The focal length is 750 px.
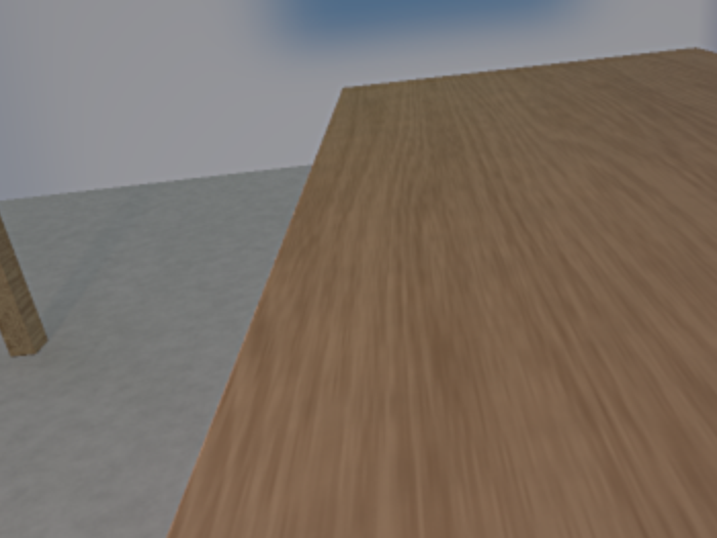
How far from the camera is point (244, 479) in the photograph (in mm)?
326

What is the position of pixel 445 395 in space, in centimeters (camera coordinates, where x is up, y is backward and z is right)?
(-6.3, -36.5, 4.3)

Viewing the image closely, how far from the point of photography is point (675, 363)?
0.359 meters

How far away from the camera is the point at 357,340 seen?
0.438 m

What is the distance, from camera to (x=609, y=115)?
931mm

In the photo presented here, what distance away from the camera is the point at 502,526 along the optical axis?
10.60 inches

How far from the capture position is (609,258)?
0.499 metres

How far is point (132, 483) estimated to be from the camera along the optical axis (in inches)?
67.73

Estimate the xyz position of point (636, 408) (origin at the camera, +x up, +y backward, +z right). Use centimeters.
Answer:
(-6.3, -32.8, 12.6)

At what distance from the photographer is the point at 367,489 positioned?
0.304 m

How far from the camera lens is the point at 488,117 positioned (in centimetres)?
101.5
